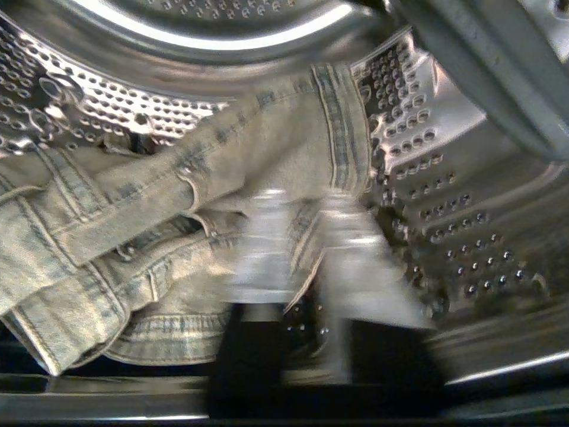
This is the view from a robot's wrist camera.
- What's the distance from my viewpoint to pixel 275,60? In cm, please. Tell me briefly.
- About 44.7 cm.
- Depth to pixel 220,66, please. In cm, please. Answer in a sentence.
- It's about 44.1 cm away.
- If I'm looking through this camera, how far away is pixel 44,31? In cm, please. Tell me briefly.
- Around 38.0 cm.
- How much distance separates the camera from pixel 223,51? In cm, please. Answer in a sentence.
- I'd say 43.5 cm.
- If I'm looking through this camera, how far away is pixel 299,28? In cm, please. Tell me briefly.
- Approximately 43.6 cm.
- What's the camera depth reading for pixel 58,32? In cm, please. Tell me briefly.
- Maybe 38.3 cm.
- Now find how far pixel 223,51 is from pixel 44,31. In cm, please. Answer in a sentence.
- They're about 18.3 cm apart.
